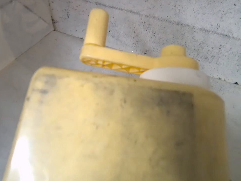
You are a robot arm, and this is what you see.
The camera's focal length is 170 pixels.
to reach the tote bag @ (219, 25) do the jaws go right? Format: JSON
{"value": true}
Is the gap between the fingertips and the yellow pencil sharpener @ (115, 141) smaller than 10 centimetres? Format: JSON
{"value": true}
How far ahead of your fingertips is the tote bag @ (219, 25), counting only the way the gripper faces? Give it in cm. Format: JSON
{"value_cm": 15.6}
